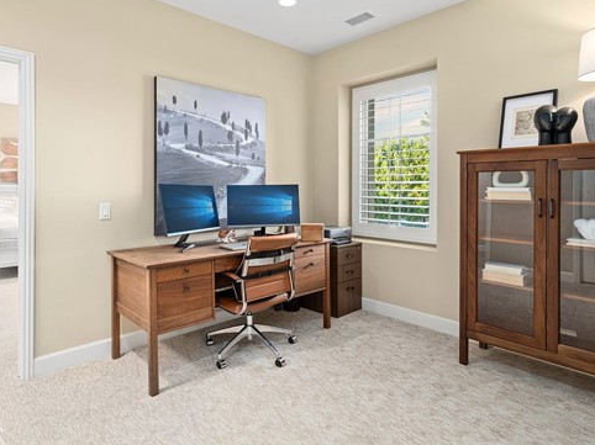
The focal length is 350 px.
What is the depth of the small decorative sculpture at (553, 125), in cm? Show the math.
Edge pixels: (533, 119), (577, 119)
Actual size: about 27.9 cm
Size in the image = 577 - 533 = 44 px
Distance = focal length * actual size / size in the image = 350 * 27.9 / 44 = 221.9 cm
